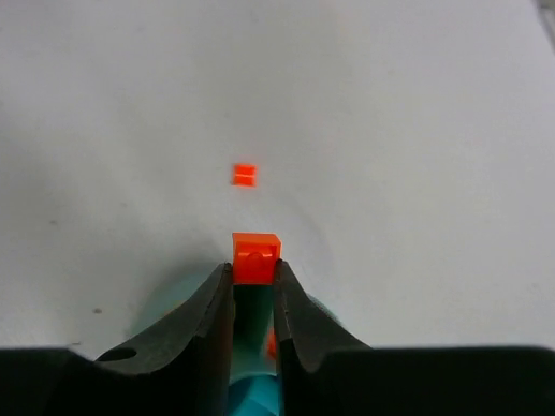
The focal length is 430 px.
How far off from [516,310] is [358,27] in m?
0.304

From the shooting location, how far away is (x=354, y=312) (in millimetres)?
357

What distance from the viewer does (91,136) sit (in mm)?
298

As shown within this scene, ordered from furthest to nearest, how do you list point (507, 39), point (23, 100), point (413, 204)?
point (507, 39) → point (413, 204) → point (23, 100)

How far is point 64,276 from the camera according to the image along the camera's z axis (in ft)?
0.956

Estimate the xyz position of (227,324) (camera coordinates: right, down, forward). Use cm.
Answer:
(-1.3, 3.1, 11.2)

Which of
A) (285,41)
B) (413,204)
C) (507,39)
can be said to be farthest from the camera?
(507,39)

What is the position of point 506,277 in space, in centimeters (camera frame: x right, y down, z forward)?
(21.8, 6.6, 40.5)

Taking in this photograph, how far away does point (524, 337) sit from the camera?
0.411 meters

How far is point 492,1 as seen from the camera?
405 millimetres

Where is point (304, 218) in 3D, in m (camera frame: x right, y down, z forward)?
(0.022, 0.008, 0.344)

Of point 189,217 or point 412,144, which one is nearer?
point 189,217

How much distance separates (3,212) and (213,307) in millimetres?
249

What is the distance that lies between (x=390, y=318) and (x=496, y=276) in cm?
11.9

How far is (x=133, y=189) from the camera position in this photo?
12.05 inches

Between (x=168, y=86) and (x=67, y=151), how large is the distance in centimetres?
8.6

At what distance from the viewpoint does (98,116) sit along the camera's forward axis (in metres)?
0.300

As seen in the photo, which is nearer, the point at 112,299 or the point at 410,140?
the point at 112,299

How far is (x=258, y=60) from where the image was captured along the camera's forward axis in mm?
335

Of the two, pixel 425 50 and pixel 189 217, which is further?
pixel 425 50

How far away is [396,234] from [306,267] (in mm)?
87

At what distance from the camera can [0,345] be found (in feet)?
0.914

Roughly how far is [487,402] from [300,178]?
31.5 cm
